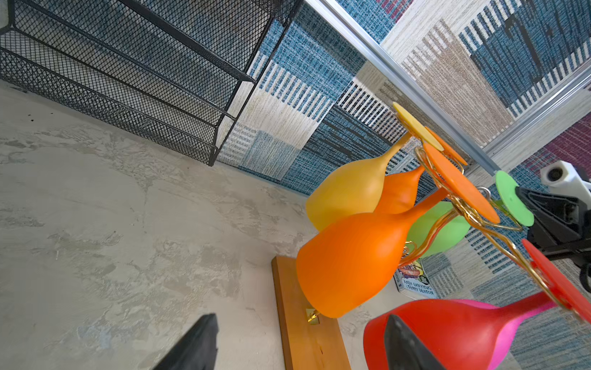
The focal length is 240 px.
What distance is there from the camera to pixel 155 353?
11.19 inches

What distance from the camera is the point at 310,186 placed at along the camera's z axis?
733mm

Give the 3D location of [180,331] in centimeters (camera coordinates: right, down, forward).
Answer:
(-14.9, 17.7, 31.2)

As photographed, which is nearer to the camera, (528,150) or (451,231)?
(451,231)

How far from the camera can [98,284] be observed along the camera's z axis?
298 millimetres

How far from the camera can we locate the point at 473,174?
0.826m

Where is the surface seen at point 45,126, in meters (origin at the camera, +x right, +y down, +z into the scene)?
(-0.396, -0.086, 0.394)

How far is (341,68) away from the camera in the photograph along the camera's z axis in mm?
517

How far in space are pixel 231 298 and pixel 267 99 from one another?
0.371 m

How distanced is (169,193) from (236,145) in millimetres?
188

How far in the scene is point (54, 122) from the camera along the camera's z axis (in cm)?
40.8

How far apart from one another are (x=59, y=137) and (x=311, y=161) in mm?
501

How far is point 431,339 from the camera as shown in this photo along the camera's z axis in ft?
0.657

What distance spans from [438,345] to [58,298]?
0.388 metres

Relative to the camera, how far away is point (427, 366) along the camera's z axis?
0.066 meters

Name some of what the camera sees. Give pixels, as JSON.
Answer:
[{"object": "wine glass rack", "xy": [312, 351]}, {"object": "red glass", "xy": [446, 335]}]

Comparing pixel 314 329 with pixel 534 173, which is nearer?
pixel 314 329

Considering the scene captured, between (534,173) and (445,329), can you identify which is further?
(534,173)
